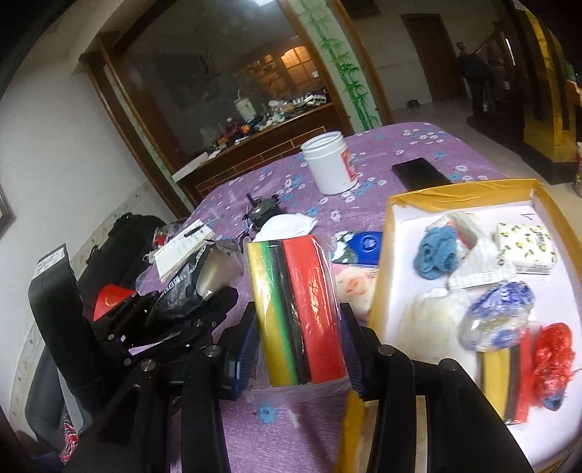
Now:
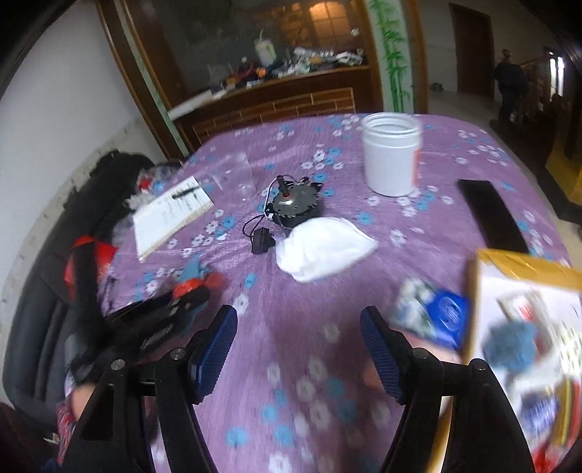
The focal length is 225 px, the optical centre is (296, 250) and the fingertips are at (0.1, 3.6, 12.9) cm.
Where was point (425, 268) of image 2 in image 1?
[357, 228]
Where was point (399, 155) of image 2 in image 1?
[330, 160]
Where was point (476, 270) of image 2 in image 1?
[389, 211]
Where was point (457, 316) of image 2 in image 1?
[373, 242]
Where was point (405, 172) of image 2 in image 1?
[340, 171]
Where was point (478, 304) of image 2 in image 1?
[390, 231]
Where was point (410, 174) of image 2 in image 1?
[344, 171]
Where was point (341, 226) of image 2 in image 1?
[293, 216]
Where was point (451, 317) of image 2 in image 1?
[369, 244]
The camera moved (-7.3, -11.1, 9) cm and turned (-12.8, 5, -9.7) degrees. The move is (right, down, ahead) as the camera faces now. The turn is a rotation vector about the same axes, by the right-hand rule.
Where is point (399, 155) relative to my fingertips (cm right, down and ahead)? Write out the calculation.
Match in image 1: (330, 160)
Lens distortion: too large to triangulate
Estimated depth ~ 25.3 cm
Right of the camera ~ 13.4 cm
Down from the camera ~ -12.4 cm
From the fingertips = (right, down, depth) - fingertips = (13.4, -12.4, 25.3) - (0.1, 3.6, 12.9) = (13.3, -16.0, 12.4) cm
Would the fingertips close on that exact spot? no
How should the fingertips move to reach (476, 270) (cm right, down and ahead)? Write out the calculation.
Match in image 1: (389, 211)
Lens distortion: too large to triangulate
Estimated depth ~ 17.0 cm
Right of the camera ~ 18.0 cm
Down from the camera ~ 2.0 cm
From the fingertips = (right, down, depth) - fingertips = (18.0, 2.0, 17.0) - (0.1, 3.6, 12.9) = (17.9, -1.6, 4.1) cm
Would the fingertips close on that exact spot? no
